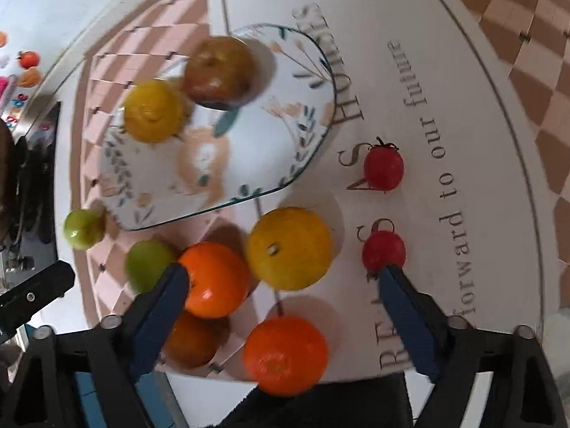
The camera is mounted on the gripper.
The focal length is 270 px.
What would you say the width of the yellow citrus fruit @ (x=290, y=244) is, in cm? The yellow citrus fruit @ (x=290, y=244): about 5.6 centimeters.
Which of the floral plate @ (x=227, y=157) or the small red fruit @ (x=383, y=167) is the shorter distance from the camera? Closer: the small red fruit
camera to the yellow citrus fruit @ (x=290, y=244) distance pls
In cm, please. Depth: 15.9 centimeters.
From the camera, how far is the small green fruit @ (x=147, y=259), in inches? Somewhere near 8.3 inches.
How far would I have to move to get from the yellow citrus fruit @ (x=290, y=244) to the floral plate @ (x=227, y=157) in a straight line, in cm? About 10.8 centimeters apart.
